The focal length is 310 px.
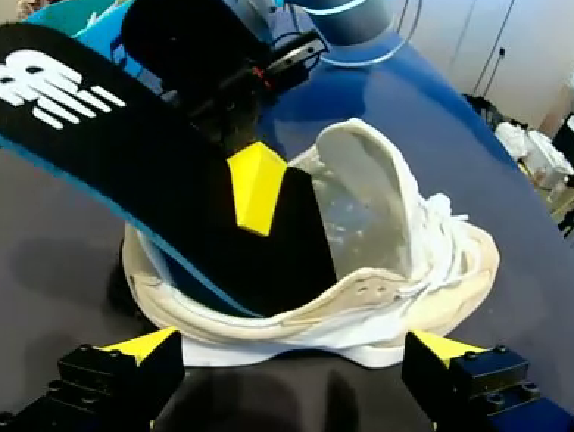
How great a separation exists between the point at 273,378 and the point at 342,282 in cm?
11.0

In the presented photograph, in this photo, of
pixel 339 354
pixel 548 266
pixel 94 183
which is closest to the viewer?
pixel 94 183

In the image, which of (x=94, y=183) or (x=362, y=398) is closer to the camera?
(x=94, y=183)

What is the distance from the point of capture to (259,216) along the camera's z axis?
5.58 inches

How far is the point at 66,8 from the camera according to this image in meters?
0.45

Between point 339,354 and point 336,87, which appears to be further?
point 336,87

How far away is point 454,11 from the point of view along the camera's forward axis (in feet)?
5.23

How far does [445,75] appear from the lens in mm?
1987

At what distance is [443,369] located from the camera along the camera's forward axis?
7.9 cm

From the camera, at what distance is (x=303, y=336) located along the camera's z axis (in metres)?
0.15

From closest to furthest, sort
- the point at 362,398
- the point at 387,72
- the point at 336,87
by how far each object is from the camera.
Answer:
the point at 362,398
the point at 336,87
the point at 387,72

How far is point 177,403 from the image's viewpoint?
177mm

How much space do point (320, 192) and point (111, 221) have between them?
20.6cm

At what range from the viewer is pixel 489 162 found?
40.9cm

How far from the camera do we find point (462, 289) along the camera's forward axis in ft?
0.64

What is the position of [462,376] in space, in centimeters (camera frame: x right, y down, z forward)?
(4.8, 4.5, 6.8)

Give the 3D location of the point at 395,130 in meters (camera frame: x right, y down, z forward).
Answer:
(0.156, -0.124, 0.421)

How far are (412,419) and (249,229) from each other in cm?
18.8

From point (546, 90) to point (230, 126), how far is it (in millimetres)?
2980

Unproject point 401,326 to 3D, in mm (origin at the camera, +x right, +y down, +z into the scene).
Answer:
(73, 71, 182)

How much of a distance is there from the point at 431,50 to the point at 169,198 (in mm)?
2392

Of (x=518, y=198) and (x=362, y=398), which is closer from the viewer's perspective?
(x=362, y=398)

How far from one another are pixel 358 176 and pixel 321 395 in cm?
15.2
